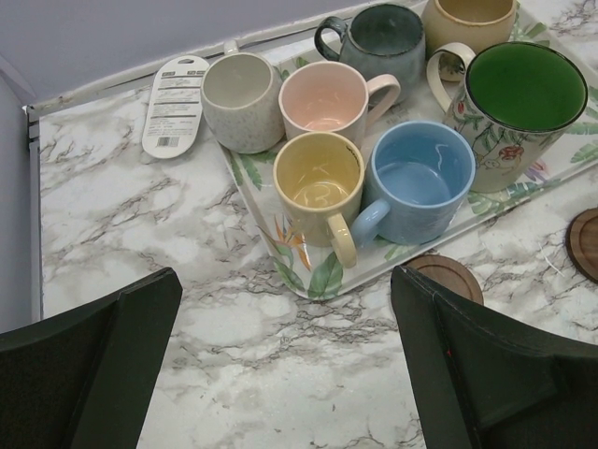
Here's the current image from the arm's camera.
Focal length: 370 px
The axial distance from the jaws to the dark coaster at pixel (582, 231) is 157 millimetres.
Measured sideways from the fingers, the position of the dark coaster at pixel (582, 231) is 301 millimetres right.
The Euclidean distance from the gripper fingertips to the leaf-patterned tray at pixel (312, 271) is 240 millimetres.
